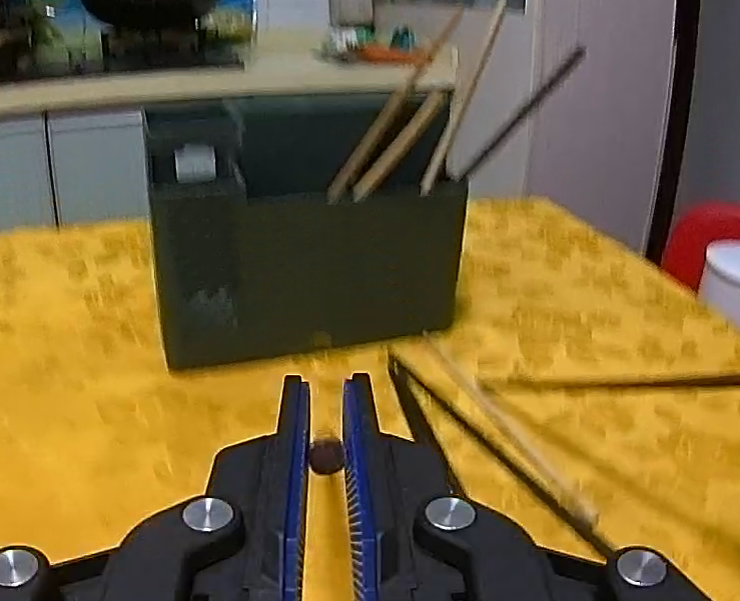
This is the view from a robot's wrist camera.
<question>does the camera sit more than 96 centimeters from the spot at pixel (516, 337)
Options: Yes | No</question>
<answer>No</answer>
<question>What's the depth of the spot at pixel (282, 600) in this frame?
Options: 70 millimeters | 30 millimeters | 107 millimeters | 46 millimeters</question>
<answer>70 millimeters</answer>
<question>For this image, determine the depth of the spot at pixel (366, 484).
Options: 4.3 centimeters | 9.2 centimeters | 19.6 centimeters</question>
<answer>9.2 centimeters</answer>
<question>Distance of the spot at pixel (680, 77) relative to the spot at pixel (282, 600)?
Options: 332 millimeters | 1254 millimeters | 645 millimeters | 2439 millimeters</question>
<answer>2439 millimeters</answer>
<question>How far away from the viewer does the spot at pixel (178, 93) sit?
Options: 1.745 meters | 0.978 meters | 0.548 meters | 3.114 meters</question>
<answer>0.978 meters</answer>
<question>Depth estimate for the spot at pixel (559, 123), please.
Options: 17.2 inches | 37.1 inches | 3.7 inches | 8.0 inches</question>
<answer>37.1 inches</answer>
